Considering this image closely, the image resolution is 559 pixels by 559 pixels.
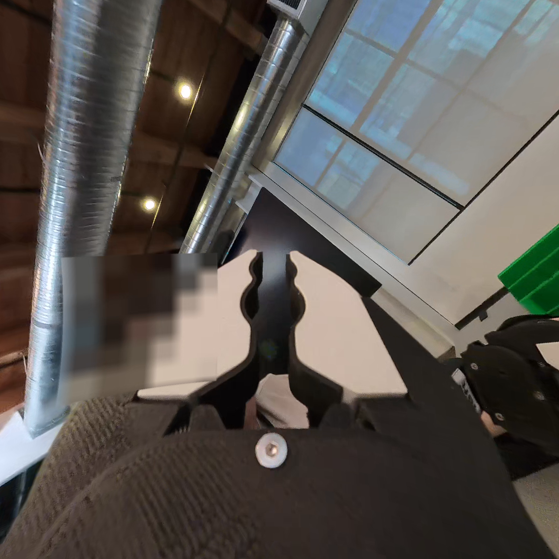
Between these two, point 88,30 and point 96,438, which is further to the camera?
point 88,30

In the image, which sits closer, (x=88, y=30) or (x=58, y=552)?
(x=58, y=552)

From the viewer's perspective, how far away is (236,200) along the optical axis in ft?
10.489

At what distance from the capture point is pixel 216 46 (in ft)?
6.492

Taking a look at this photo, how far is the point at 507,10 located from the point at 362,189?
66.02 inches

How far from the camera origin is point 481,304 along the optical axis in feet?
8.261

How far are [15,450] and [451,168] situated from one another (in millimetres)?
5382

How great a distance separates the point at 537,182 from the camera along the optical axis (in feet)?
6.934

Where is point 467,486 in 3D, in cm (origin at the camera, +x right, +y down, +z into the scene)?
(3.4, 3.8, 5.1)

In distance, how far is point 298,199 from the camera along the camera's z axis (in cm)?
319.1

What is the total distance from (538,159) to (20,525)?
309.7 cm

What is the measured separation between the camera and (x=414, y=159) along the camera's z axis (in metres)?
2.545

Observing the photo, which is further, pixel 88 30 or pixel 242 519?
pixel 88 30

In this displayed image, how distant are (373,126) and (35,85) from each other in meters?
2.831

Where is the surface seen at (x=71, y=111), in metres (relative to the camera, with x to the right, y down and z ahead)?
(-1.183, -0.969, 1.437)

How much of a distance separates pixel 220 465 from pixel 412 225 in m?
3.033

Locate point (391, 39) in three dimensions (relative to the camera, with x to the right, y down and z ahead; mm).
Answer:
(1068, -2296, 2392)

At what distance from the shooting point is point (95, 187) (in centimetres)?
177.9

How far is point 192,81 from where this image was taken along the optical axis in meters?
2.465

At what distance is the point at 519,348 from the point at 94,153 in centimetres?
214.6

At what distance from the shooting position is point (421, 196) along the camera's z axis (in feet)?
8.482
